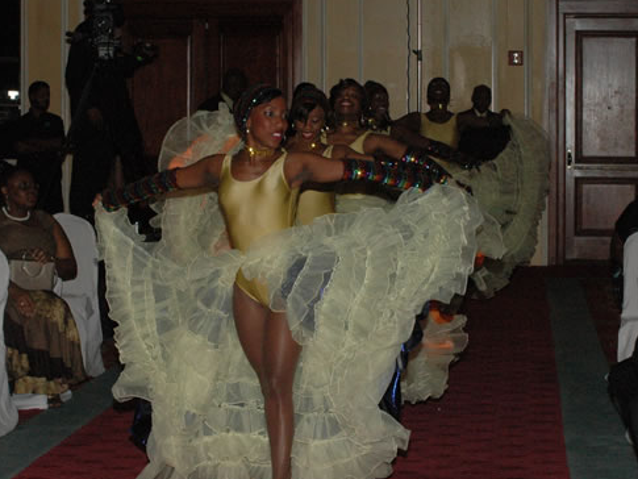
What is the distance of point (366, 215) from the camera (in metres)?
5.57

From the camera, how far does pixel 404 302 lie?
5613mm

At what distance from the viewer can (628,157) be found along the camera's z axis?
562 inches

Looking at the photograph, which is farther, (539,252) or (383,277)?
(539,252)

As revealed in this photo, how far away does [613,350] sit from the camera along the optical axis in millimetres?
9242

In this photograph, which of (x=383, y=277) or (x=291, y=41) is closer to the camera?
(x=383, y=277)

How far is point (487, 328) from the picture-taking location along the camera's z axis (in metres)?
10.1

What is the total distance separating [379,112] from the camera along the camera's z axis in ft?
32.7

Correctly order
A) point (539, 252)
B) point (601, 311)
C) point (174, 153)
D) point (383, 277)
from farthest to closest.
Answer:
point (539, 252) > point (601, 311) > point (174, 153) > point (383, 277)

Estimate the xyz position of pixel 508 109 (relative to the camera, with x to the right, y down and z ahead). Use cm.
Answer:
(179, -123, 1343)

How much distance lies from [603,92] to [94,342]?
7276mm

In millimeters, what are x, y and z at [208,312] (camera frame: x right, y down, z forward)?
(-453, 300, 5793)

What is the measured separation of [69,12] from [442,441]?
880 centimetres

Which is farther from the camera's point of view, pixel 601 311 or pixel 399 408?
pixel 601 311

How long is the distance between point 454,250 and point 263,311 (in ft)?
2.63

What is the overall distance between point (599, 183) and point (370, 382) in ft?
30.1

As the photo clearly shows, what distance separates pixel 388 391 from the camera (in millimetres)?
6426

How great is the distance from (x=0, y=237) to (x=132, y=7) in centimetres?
688

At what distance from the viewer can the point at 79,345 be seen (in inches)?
320

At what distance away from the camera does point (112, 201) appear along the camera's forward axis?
594 cm

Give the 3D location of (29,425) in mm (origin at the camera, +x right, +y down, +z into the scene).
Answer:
(-1506, 969, 7333)

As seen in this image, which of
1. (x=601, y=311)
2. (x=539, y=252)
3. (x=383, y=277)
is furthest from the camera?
(x=539, y=252)

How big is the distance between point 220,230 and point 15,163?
6.52m
